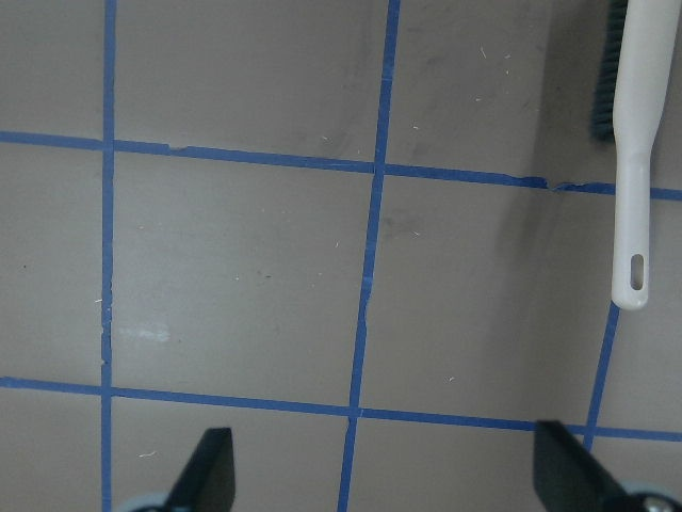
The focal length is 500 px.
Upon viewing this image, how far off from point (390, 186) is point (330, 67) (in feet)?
0.38

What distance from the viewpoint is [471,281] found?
0.47 metres

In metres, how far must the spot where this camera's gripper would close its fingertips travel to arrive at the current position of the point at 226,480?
0.05

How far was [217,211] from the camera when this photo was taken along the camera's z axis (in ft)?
1.50

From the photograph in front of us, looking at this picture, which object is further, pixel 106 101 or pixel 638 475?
pixel 638 475

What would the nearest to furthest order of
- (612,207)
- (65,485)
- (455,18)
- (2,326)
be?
1. (455,18)
2. (612,207)
3. (2,326)
4. (65,485)

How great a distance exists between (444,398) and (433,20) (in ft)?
1.15

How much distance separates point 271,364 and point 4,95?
1.122 feet

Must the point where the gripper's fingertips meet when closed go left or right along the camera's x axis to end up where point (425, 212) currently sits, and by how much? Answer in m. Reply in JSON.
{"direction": "right", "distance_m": 0.064}

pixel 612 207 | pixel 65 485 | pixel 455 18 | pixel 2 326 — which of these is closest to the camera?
pixel 455 18

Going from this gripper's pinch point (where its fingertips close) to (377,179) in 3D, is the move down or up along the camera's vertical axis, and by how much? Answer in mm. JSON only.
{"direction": "up", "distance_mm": 129}

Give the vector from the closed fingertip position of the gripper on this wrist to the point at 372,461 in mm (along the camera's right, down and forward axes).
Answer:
(18, 150, 345)

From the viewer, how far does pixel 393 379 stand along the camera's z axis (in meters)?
0.49

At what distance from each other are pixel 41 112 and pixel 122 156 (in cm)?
8.0

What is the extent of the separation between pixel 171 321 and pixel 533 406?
36.6 cm

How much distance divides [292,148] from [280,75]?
6.3 centimetres

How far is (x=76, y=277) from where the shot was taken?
1.542ft

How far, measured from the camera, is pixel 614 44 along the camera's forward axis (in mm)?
424

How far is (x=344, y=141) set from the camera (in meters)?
0.44

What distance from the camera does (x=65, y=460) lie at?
20.07 inches

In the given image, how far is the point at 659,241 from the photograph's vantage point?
0.46 m

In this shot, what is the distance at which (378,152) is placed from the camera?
444 mm

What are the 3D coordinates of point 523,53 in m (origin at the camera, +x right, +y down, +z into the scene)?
(0.157, -0.176, 0.427)

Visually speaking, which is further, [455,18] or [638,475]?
[638,475]

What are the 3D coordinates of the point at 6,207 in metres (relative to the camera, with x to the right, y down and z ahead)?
(-0.311, -0.047, 0.457)

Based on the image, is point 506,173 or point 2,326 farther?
point 2,326

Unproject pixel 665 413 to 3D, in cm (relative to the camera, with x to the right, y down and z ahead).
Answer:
(32.3, 15.5, 49.2)
